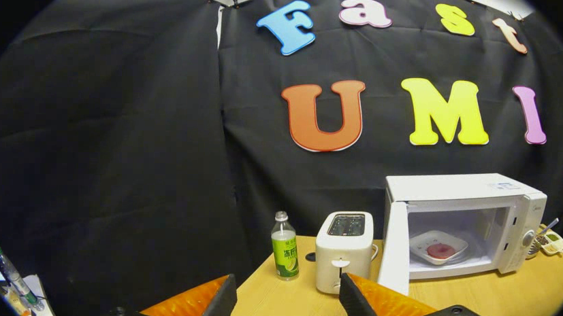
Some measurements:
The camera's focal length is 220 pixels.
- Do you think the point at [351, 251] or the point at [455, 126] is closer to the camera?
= point at [351, 251]
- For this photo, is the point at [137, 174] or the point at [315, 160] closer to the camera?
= point at [137, 174]
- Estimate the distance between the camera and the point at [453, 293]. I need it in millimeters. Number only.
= 267
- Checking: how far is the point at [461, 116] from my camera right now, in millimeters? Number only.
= 583
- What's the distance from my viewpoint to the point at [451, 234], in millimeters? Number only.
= 440
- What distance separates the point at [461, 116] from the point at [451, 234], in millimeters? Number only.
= 486
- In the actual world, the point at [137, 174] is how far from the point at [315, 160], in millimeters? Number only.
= 606
